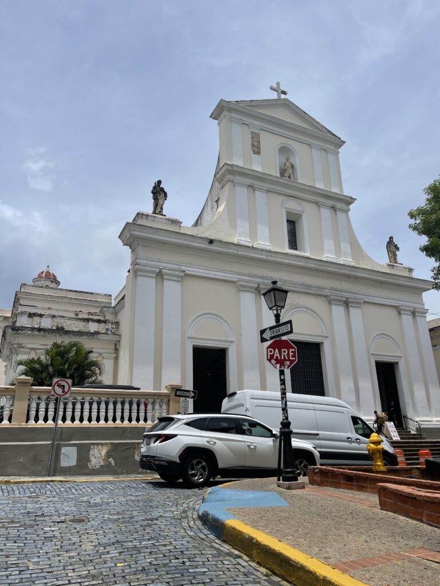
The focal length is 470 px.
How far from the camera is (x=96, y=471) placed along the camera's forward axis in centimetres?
1158

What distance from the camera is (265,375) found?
717 inches

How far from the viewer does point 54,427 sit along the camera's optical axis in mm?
11461

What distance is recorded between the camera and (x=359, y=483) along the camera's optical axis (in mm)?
7516

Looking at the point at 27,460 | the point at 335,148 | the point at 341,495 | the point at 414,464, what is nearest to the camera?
the point at 341,495

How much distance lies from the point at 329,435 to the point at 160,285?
8101 millimetres

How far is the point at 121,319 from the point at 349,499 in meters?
18.1

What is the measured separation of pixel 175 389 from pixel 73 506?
6953 millimetres

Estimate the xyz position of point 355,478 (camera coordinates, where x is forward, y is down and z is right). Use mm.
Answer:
(7641, 3006, 2191)

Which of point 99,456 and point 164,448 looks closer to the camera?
point 164,448

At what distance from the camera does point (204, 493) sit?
8.57 meters

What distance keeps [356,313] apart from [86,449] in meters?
13.9

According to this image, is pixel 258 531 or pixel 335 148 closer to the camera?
pixel 258 531

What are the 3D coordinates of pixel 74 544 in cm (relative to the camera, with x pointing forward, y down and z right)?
(473, 252, -146)

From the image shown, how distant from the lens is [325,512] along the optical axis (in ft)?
19.0

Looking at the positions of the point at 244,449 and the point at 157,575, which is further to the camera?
the point at 244,449

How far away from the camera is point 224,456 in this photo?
9.73 meters

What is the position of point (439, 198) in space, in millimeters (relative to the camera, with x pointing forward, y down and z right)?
(17016, -3394, 7912)

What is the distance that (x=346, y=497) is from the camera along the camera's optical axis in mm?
6926

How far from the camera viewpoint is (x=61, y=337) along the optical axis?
21.3 meters

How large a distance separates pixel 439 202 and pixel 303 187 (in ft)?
22.5

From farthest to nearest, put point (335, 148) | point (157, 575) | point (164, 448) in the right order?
point (335, 148)
point (164, 448)
point (157, 575)

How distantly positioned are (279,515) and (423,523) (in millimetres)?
1572
